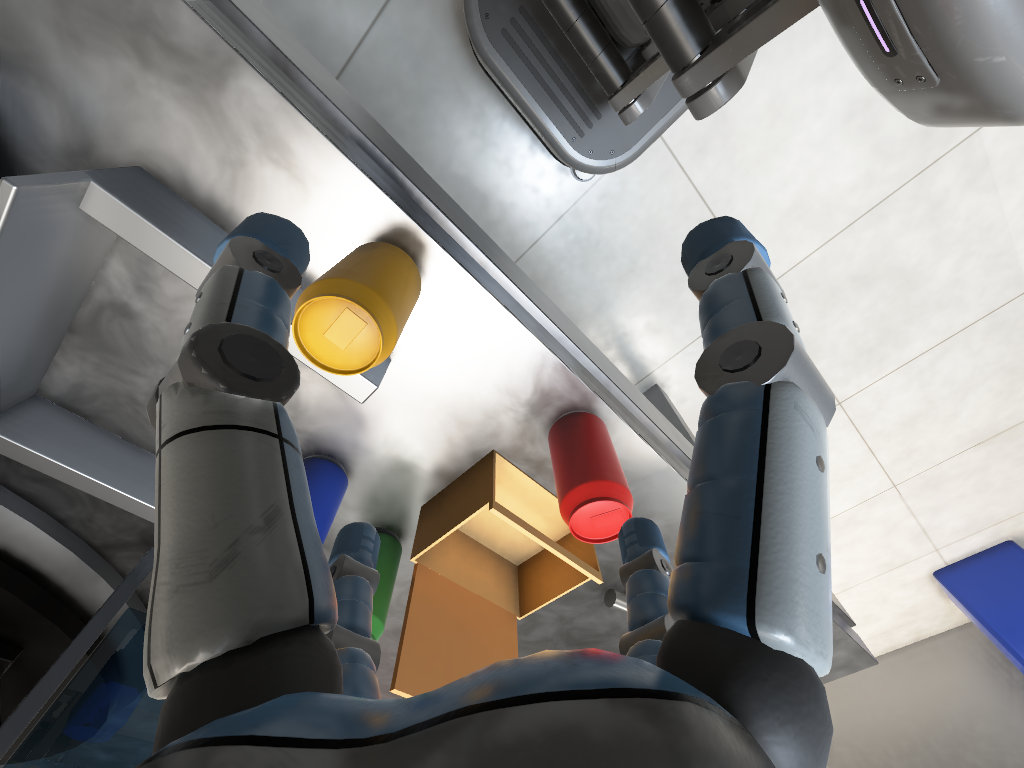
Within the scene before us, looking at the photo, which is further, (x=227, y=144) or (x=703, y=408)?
(x=227, y=144)

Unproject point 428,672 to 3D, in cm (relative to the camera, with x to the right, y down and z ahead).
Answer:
(-7.1, 24.6, 35.0)

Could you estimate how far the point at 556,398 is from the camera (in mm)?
401

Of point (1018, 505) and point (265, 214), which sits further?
point (1018, 505)

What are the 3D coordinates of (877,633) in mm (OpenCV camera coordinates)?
(2092, 1428, 2345)

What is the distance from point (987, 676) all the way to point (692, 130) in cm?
318.8

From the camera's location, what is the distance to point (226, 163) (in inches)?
11.42

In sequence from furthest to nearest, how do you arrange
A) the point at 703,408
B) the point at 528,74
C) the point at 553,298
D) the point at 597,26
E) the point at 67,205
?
the point at 553,298 > the point at 528,74 > the point at 597,26 > the point at 67,205 > the point at 703,408

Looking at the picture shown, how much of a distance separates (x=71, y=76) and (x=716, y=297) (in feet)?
1.354

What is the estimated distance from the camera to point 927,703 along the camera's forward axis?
223.9 centimetres

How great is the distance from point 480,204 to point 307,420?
0.886 metres

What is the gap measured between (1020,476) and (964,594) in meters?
0.636

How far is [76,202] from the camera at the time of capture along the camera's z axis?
0.826ft

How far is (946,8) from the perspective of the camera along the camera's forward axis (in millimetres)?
170

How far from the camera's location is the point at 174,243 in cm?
26.9

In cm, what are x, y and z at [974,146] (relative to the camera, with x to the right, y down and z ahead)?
(121.2, -62.2, 107.3)

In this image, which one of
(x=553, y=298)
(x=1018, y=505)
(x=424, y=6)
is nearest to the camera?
(x=424, y=6)

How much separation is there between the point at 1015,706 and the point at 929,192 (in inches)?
105.70

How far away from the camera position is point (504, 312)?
354 mm

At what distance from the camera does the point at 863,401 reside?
1.491 metres

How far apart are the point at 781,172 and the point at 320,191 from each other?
4.075 ft

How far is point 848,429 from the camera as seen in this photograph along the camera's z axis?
155.7 cm

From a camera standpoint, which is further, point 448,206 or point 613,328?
point 613,328
